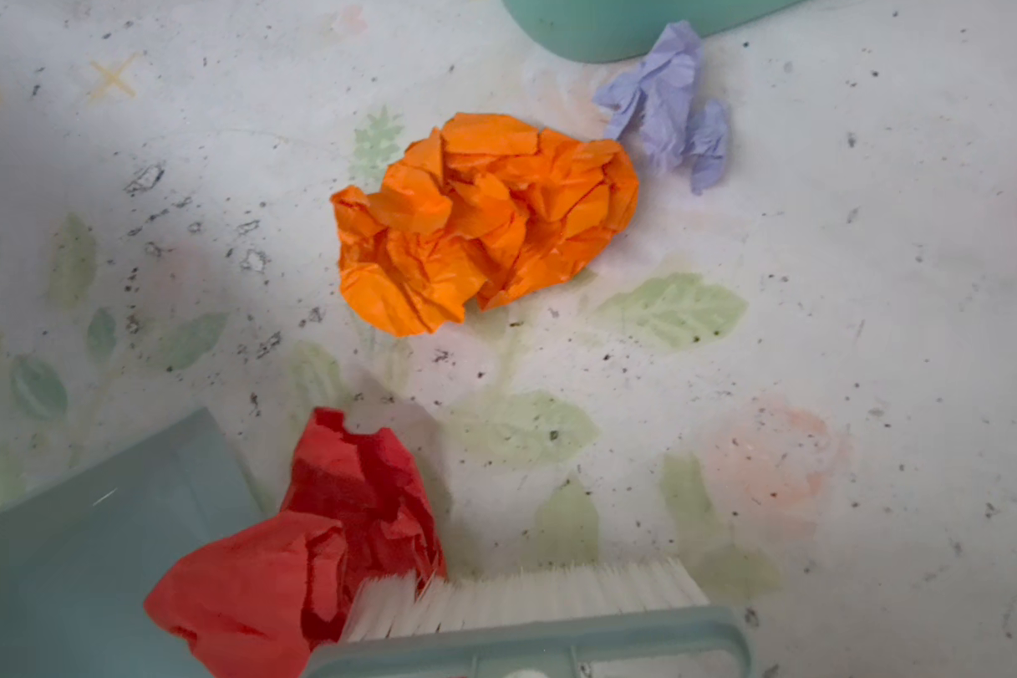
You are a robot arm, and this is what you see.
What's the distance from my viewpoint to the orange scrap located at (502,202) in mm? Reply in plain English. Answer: Close to 196 millimetres.
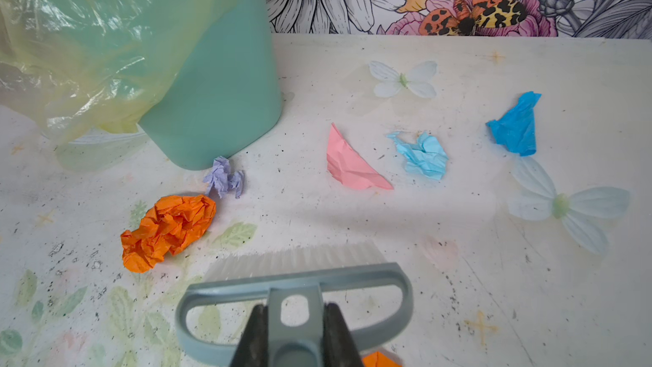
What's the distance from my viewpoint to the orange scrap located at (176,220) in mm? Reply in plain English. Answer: Close to 333 millimetres.
